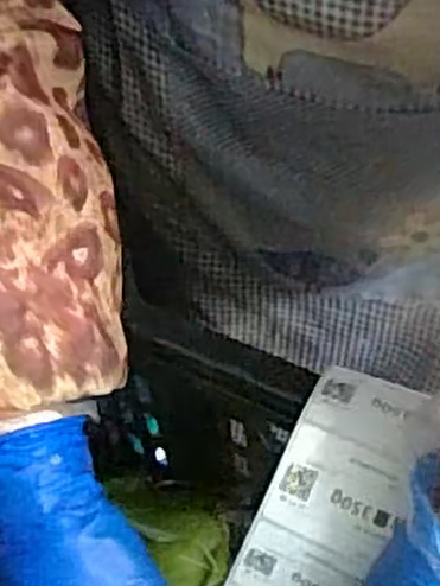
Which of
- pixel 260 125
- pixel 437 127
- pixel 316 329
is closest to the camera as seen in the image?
pixel 437 127

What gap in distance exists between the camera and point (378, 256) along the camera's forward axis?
46.1cm

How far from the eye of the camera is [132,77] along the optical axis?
0.449 meters

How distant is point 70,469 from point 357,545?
4.29 inches

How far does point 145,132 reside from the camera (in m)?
0.474

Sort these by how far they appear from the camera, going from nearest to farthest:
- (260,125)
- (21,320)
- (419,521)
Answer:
(419,521), (21,320), (260,125)

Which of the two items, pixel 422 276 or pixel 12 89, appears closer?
pixel 12 89

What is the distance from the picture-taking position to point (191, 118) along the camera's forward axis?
1.451 ft

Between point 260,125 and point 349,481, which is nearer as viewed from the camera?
point 349,481

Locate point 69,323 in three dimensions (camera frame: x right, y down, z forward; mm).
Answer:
(-54, 11, 313)

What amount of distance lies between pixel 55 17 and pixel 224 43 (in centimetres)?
8.1

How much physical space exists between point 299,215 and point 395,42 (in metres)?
0.138

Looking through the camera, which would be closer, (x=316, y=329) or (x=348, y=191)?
(x=348, y=191)

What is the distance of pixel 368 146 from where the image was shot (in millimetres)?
395

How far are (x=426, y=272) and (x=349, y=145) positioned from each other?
11.0 cm

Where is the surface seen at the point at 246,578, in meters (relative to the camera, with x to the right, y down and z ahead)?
(0.010, 0.113, 0.346)

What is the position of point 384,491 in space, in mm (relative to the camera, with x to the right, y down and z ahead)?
(60, 72, 319)

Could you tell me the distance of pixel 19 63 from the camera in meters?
0.313

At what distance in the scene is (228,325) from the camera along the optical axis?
588 millimetres

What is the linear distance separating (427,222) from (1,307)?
0.740 ft

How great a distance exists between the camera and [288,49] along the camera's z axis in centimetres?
36.1

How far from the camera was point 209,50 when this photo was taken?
1.288 feet

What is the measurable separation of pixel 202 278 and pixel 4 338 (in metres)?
0.263
